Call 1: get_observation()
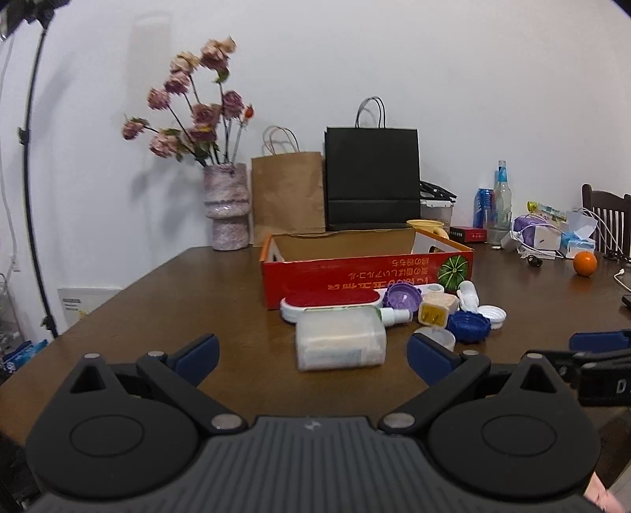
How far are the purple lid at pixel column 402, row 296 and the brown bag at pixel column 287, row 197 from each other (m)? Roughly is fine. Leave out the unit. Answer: 0.53
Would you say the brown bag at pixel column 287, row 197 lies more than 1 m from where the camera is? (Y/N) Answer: N.
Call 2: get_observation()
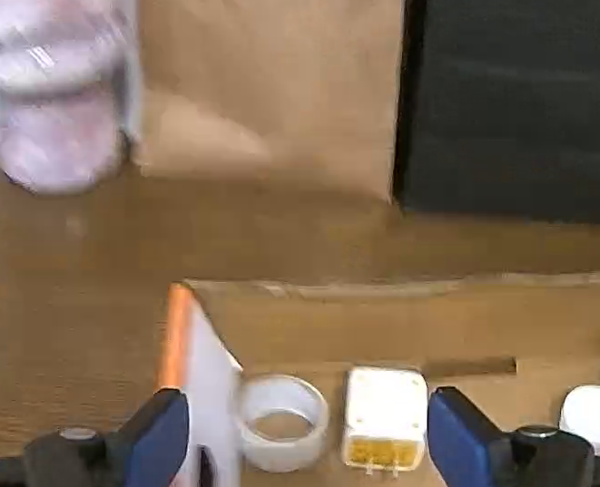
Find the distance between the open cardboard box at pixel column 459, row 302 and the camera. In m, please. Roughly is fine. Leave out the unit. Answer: 0.36
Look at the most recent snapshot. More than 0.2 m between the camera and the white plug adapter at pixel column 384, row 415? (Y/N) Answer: Y.
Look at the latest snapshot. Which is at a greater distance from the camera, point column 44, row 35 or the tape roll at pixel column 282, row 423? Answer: point column 44, row 35
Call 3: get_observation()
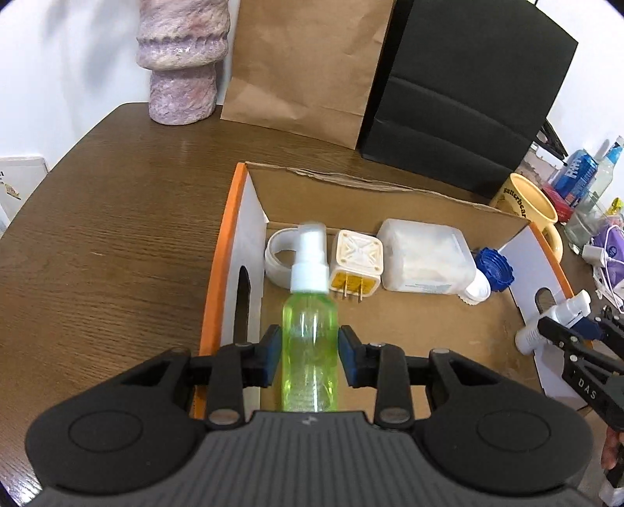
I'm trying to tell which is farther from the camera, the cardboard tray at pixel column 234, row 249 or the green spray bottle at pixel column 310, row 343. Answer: cardboard tray
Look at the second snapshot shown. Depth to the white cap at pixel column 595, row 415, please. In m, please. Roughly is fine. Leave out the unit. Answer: 0.34
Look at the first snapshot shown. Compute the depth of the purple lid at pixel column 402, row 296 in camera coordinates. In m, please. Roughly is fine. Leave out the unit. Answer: 0.38
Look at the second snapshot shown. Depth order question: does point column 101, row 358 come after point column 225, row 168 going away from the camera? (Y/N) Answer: N.
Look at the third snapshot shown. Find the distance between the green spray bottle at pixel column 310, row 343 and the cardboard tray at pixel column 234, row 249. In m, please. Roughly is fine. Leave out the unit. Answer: 0.07
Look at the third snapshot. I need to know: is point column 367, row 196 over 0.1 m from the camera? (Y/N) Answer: Y.
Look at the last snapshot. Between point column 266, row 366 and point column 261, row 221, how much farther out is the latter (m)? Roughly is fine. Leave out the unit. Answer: 0.14
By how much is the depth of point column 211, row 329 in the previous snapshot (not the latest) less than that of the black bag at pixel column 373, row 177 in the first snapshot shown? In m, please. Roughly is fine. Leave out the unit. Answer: 0.40
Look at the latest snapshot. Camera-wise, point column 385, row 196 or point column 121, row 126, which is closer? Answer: point column 385, row 196
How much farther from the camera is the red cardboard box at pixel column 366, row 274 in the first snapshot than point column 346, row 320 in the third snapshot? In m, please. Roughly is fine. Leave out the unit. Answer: 0.18
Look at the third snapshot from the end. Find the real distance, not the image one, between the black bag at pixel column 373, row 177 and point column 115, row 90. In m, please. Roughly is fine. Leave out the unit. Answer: 0.97
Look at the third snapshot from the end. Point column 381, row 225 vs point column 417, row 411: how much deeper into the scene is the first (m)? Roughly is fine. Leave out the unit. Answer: 0.72
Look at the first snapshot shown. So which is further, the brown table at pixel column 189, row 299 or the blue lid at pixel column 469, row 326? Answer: brown table
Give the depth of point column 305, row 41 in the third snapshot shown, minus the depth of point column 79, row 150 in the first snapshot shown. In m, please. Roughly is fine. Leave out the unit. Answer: -0.50
